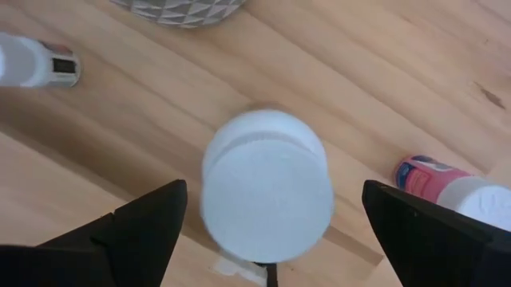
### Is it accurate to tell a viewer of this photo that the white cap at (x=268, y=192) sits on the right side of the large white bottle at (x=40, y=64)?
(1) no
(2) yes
2

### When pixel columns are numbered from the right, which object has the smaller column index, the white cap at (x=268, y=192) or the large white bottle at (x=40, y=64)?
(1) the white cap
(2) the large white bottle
1

